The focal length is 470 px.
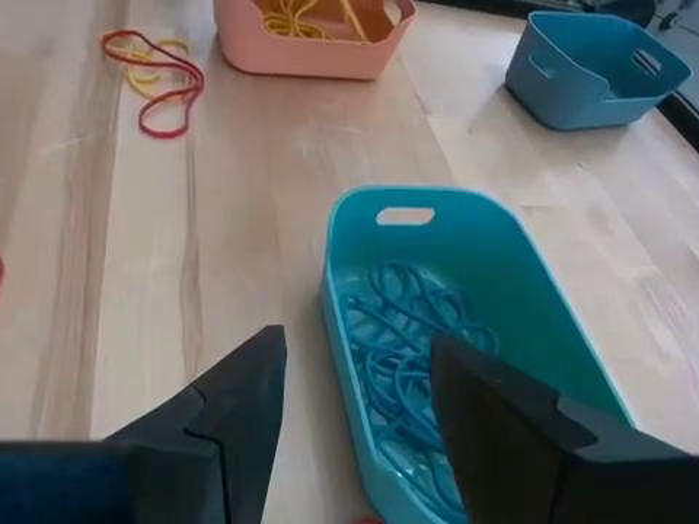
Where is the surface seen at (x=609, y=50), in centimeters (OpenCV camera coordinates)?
(26.4, -21.6, 50.0)

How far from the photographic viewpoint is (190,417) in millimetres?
62

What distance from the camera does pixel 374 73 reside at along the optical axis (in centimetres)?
39.6

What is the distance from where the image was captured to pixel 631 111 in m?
0.45

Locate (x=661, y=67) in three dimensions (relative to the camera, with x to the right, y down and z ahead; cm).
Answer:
(29.7, -18.6, 47.1)

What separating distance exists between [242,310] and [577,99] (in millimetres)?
340

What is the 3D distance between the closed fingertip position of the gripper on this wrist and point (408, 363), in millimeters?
139

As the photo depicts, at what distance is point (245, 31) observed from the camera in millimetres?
340

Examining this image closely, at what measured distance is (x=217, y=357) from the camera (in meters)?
0.22

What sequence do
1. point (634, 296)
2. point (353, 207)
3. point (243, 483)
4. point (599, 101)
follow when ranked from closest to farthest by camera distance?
1. point (243, 483)
2. point (353, 207)
3. point (634, 296)
4. point (599, 101)

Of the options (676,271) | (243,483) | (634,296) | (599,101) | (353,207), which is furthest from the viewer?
(599,101)

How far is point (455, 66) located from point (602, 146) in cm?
15.5

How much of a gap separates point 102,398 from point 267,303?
3.50 inches

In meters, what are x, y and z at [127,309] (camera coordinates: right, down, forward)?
(-0.107, 0.023, 0.220)

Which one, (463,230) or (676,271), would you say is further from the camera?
(676,271)

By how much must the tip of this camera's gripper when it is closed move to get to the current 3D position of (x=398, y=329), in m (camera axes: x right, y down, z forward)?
(0.023, 0.016, 0.140)

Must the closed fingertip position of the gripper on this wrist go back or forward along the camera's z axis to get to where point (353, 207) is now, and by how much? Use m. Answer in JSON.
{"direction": "forward", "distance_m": 0.122}

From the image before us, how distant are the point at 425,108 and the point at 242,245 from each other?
0.22 metres

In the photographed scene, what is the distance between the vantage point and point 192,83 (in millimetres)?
336

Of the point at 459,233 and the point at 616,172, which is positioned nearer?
the point at 459,233

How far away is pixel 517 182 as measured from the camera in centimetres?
37.7

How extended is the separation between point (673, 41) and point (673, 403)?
4066 millimetres

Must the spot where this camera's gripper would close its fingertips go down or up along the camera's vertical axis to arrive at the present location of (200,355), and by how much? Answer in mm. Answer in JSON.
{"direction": "down", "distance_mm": 25}

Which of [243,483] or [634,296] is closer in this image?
[243,483]

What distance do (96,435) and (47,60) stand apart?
0.26 meters

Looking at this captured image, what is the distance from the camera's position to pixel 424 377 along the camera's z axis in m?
0.24

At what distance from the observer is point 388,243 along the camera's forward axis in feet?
0.86
